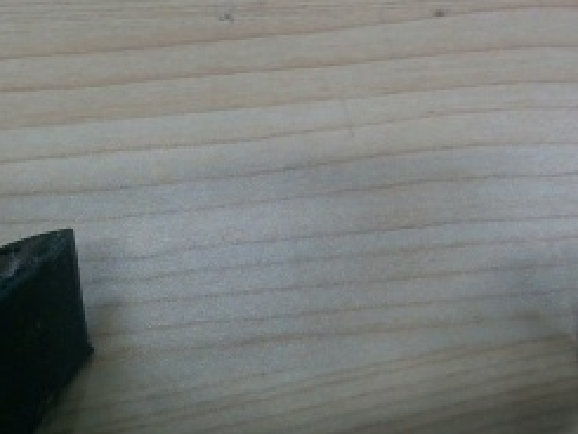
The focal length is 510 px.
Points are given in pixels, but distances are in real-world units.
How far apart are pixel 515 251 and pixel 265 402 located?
0.191 ft

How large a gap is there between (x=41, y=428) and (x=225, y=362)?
3.4cm

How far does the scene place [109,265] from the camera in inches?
4.00

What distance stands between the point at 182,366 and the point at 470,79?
0.093 m

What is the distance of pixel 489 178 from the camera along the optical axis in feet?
0.366

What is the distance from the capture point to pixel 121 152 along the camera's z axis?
4.48 inches

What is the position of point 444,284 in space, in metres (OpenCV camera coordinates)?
(0.031, 0.013, 0.100)

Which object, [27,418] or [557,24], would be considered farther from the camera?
[557,24]

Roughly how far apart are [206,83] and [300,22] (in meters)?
0.030

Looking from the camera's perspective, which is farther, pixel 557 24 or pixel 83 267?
pixel 557 24

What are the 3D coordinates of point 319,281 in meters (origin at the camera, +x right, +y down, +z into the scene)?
(0.006, 0.013, 0.100)

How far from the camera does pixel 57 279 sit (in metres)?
0.076

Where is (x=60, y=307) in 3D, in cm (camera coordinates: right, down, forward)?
(-3.4, 1.4, 7.6)

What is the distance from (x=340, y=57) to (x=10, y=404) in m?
0.101

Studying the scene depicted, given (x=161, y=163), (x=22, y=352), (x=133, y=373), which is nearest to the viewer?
(x=22, y=352)

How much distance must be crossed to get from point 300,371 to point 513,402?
3.8cm

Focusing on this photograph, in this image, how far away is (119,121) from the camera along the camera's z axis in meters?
0.117

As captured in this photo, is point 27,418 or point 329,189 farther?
point 329,189

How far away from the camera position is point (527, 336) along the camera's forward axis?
96 mm

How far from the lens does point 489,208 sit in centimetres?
10.8

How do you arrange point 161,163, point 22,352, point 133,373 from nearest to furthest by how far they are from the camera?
1. point 22,352
2. point 133,373
3. point 161,163

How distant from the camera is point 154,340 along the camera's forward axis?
9.5 centimetres

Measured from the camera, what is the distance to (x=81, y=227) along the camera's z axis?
105 millimetres
